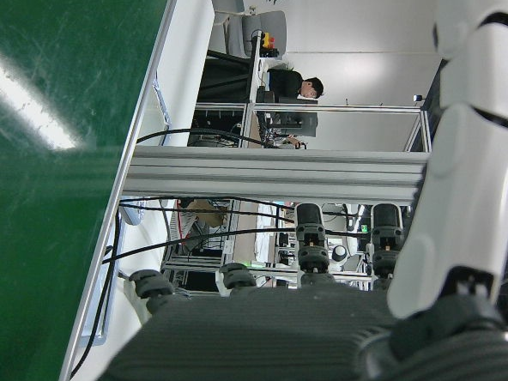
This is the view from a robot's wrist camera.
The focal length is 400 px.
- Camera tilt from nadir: 85°
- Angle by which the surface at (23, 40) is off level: 0°
